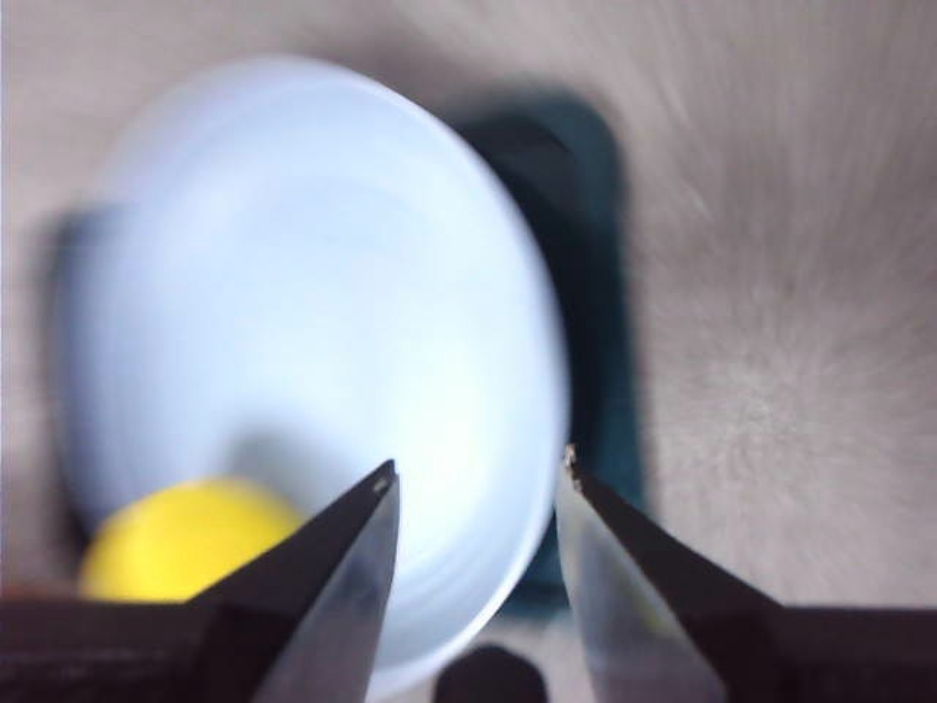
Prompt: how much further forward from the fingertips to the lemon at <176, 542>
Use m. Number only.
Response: 0.060

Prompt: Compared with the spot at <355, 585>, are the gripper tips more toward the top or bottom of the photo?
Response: top

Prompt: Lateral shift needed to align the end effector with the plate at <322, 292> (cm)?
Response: left by 5.6

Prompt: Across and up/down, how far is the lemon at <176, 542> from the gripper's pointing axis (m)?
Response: left by 0.091, down by 0.053

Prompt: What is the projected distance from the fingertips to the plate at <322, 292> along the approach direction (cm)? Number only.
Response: 11.7

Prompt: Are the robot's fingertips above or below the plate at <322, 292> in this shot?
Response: below

